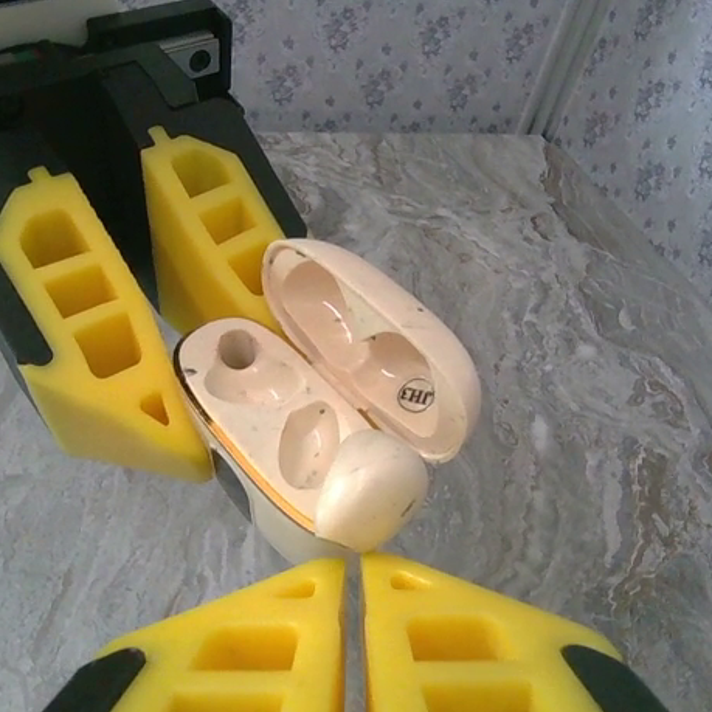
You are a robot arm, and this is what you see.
**Question:** Measure the gap from the fingertips to the charging case at pixel [329, 416]. Roughly is fine. Use a full sentence.
**Answer:** The distance from the fingertips to the charging case at pixel [329, 416] is 1 in.

